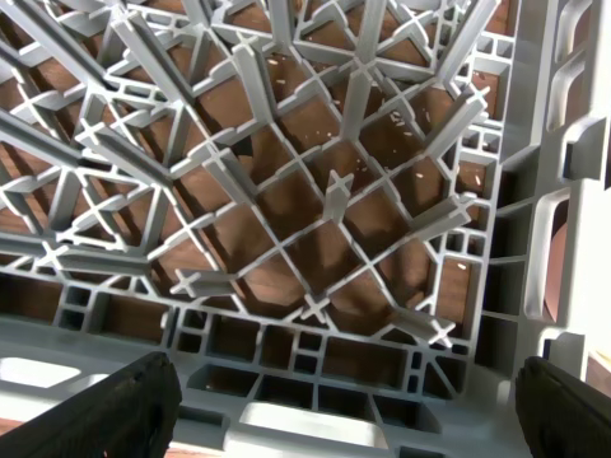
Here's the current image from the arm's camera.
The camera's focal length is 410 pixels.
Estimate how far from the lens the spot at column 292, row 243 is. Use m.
roughly 0.258 m

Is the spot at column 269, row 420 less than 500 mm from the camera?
yes

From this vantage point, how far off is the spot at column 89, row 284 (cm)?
roughly 25.0 cm

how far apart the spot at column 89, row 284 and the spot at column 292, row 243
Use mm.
roughly 118 mm

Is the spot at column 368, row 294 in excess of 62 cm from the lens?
no

